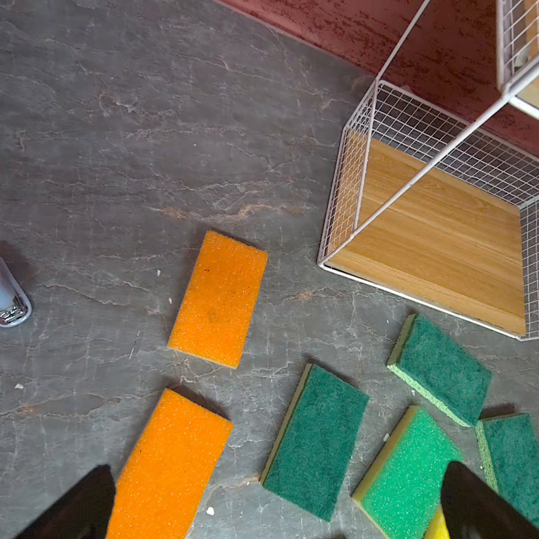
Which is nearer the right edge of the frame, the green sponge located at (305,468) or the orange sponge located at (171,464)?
The green sponge.
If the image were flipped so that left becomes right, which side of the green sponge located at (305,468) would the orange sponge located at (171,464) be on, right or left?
Right.
